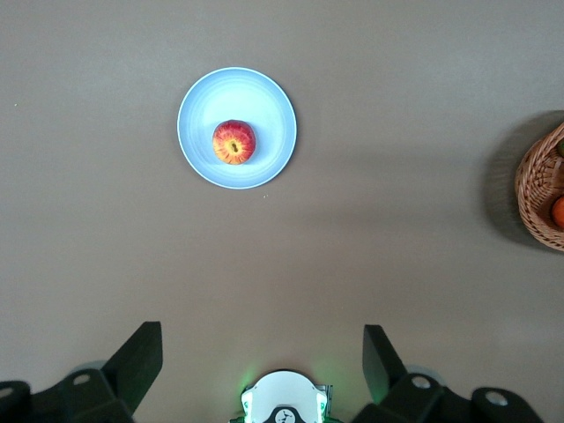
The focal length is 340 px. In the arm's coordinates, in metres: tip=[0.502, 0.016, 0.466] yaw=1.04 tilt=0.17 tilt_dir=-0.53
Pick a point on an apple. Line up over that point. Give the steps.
Apple: pixel (233, 140)
Going straight down, the gripper lands at: (278, 183)
Offset right in the picture ≈ -0.067 m
Offset up in the picture ≈ 0.081 m
Picture right, in the arm's axes = (cos(yaw), sin(yaw)) = (cos(1.04), sin(1.04)) = (0.506, 0.862)
Picture up, in the arm's axes = (-sin(yaw), cos(yaw)) = (-0.862, 0.506)
Move = offset right · picture right + offset up · picture up = -0.067 · (0.506, 0.862) + 0.081 · (-0.862, 0.506) = (-0.104, -0.017) m
Goal = tip + move = (0.502, 0.016) + (-0.104, -0.017) = (0.398, -0.001) m
Distance to move = √((-0.104)² + (-0.017)²) = 0.105 m
Lined up before the move (within 0.02 m)? 0.105 ≥ 0.02, so no
